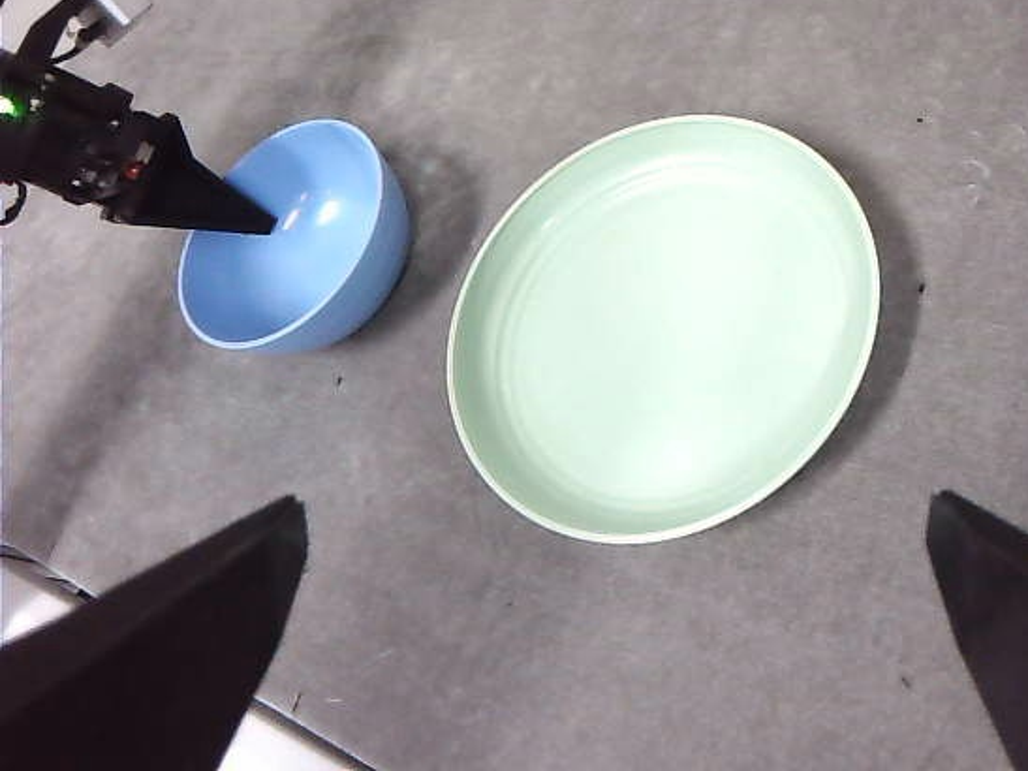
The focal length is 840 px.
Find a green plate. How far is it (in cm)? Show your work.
Location: (666, 318)
Opposite edges: (498, 493), (828, 163)
Size in the image = √((828 - 498)² + (493 - 163)²) = 467 px
Physical size ≈ 19.5 cm
Distance = focal length · physical size / size in the image = 840 · 19.5 / 467 = 35.1 cm
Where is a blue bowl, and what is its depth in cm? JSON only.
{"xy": [290, 290], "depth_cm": 49.8}
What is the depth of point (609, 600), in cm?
34.7
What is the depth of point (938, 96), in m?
0.38
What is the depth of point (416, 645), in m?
0.37
